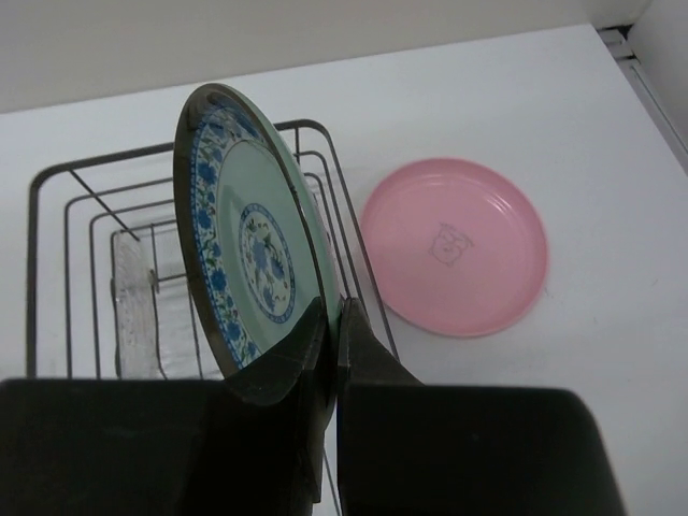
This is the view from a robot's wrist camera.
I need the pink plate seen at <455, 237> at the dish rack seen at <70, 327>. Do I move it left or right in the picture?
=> left
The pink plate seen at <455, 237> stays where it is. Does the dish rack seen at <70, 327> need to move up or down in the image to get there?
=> up
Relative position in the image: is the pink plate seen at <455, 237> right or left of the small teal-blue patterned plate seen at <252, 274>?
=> right
